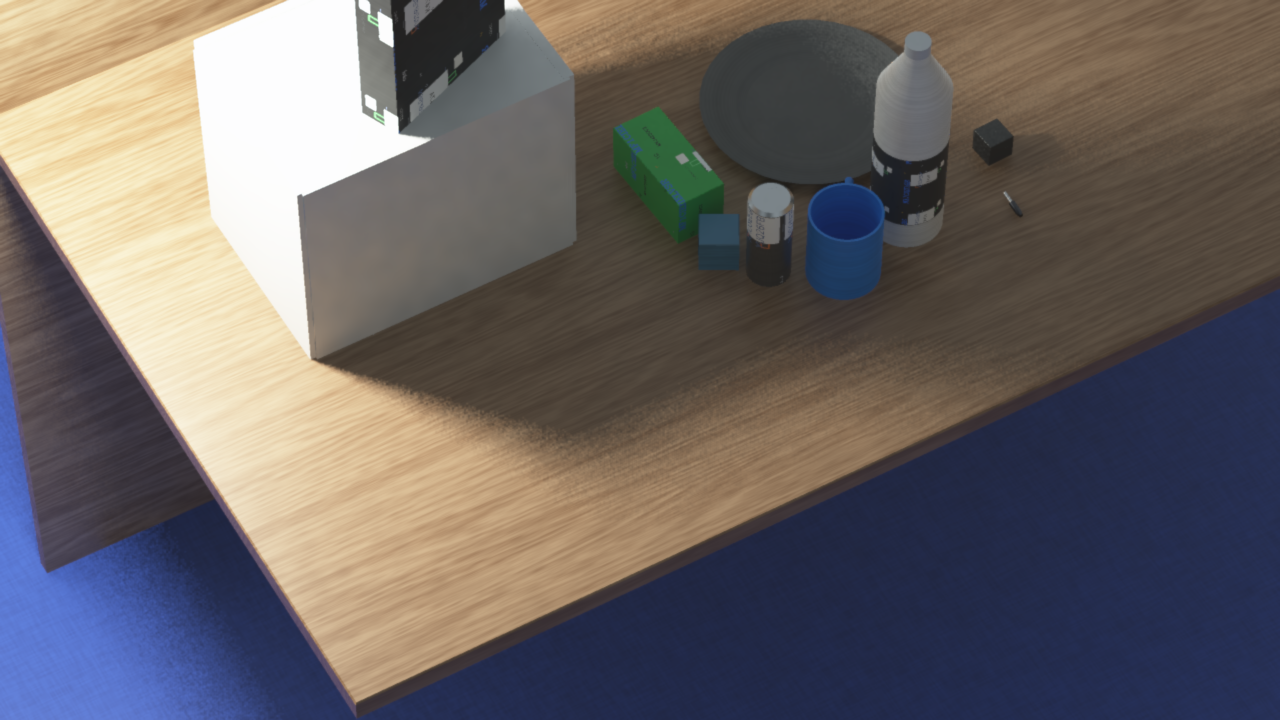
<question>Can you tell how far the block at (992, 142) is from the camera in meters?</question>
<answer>5.56 m</answer>
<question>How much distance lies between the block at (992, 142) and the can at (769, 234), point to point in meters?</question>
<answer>0.34 m</answer>
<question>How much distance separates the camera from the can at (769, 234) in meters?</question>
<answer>5.38 m</answer>
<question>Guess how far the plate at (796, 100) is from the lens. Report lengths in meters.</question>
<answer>5.64 m</answer>
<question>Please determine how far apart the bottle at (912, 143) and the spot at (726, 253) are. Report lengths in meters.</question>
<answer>0.26 m</answer>
